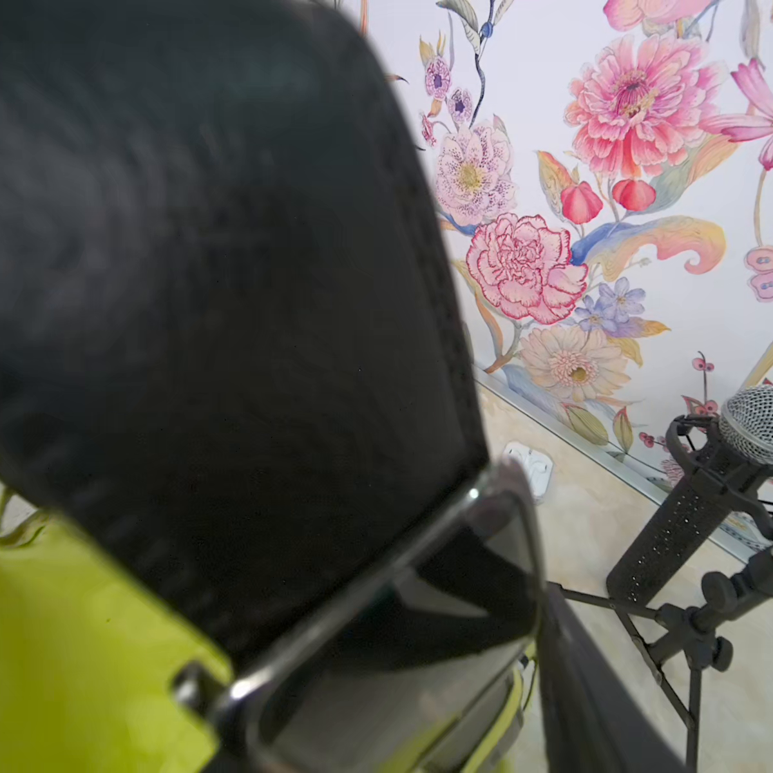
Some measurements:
Q1. Can you tell how far the microphone at pixel column 759, row 430 is from the camera? Tell me briefly.
A1. Roughly 28.7 cm.

Q2. For alignment with the microphone at pixel column 759, row 430, what lateral step should the arm take? Tell me briefly.
A2. About 20.8 cm right, I think.

